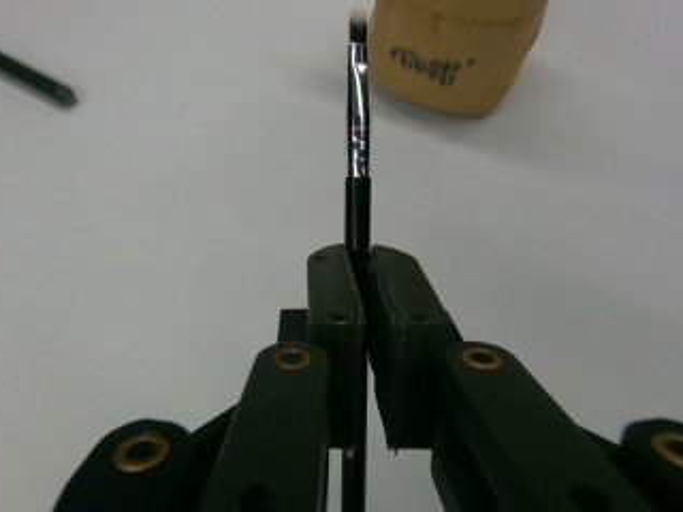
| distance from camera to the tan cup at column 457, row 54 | 20.1 cm |
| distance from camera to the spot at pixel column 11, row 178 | 24.2 cm |
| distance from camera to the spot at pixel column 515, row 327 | 19.5 cm |
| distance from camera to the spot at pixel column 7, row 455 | 18.2 cm |
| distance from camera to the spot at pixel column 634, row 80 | 24.6 cm |
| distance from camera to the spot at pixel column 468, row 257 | 20.9 cm |
